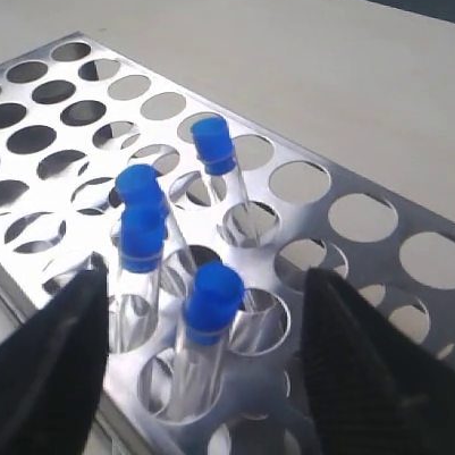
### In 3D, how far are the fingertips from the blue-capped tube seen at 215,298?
3 millimetres.

